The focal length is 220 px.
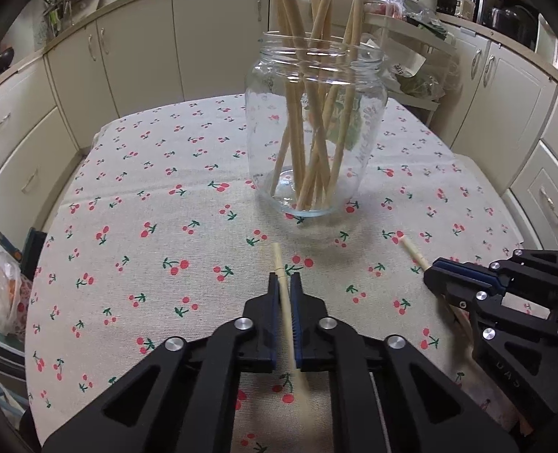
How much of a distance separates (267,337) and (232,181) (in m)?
0.140

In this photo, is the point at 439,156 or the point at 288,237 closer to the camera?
the point at 288,237

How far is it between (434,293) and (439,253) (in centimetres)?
3.9

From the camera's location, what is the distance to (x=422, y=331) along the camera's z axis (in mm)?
111

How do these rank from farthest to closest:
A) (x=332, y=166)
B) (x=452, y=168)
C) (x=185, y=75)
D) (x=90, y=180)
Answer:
(x=185, y=75), (x=452, y=168), (x=90, y=180), (x=332, y=166)

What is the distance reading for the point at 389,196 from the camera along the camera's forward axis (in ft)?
0.598

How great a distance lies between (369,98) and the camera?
0.094 metres

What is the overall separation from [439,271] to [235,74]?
3.196ft

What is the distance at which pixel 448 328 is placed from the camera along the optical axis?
0.110 meters

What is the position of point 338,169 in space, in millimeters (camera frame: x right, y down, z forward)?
(37, -35, 133)

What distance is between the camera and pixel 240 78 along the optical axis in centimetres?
78.6

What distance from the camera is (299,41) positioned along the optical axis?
75 mm

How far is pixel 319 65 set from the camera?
0.263 ft

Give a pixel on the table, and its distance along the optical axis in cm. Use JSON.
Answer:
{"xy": [155, 205], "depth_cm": 16.5}

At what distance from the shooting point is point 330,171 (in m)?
0.133

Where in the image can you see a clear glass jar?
(314,132)

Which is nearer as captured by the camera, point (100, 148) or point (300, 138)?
point (300, 138)

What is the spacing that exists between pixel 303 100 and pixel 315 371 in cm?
11.6

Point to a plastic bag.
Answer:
[6,292]

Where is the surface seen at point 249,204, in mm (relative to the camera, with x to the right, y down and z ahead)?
(-23, -17, 171)
